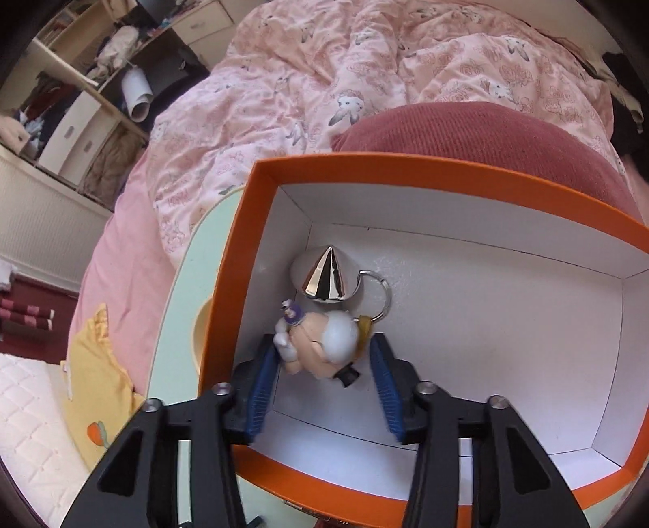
Estimate how far from the lens point (x=302, y=328) is. (in centimeters)
11.0
Compare the depth of point (x=243, y=110) and the shiny cone at (x=327, y=276); which is closer to the camera?
shiny cone at (x=327, y=276)
distance from the small figurine keychain at (x=321, y=341) to the shiny cone at (x=327, y=276) (centimeters)?
3.2
When you look at this picture and think about how far things are from the camera, which would you say is nearer, the small figurine keychain at (x=321, y=341) or point (x=173, y=392)?
small figurine keychain at (x=321, y=341)
Point (x=463, y=463) is how far from the camera (centimeters)?
9.7
How big is the depth gap between point (x=413, y=135) and point (x=265, y=361) (centimeters)?
6.2
Kindly provide the distance between point (x=413, y=135) and point (x=463, y=463). (in centimeters)
22.3
So how far away from us is point (x=155, y=143) in this picture (centimeters)?
37.9
